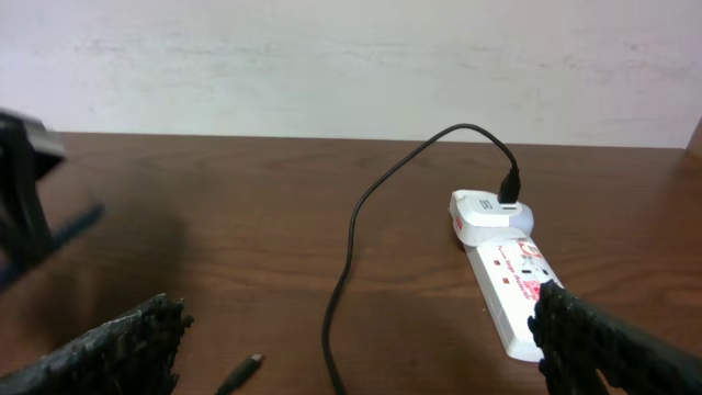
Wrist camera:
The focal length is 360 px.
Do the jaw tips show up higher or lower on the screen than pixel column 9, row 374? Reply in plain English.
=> In the picture, the jaw tips appear higher than pixel column 9, row 374.
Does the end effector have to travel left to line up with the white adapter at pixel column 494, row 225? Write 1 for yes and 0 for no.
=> 0
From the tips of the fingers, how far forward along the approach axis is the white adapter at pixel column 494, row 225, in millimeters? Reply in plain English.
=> The forward offset of the white adapter at pixel column 494, row 225 from the gripper's fingertips along the gripper's axis is 215 mm.
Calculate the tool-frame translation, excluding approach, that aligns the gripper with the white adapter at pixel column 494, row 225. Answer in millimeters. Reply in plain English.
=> To line the gripper up with the white adapter at pixel column 494, row 225 in its own frame, it should move 133 mm to the right and 89 mm down.
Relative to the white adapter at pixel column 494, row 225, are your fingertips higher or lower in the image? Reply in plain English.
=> In the image, the fingertips appear lower than the white adapter at pixel column 494, row 225.
